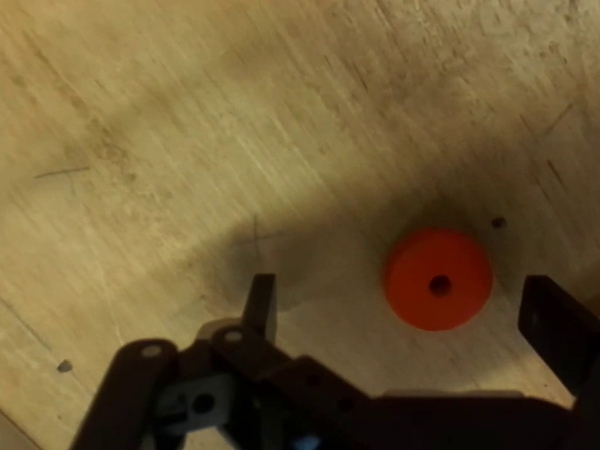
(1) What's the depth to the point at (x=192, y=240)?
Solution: I'd estimate 16.2 cm.
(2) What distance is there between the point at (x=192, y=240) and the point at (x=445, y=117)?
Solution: Roughly 9.5 cm.
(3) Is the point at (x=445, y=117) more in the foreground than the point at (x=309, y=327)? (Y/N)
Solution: Y
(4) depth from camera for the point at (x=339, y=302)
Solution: The depth is 16.7 cm.
